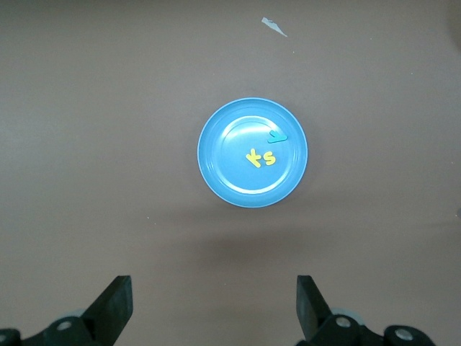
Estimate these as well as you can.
Say whether the blue plate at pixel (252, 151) is left of the gripper.
a. Yes
b. No
b.
What's the depth of the blue plate in this frame?
a. 120 cm
b. 79 cm
c. 52 cm
d. 34 cm
c.
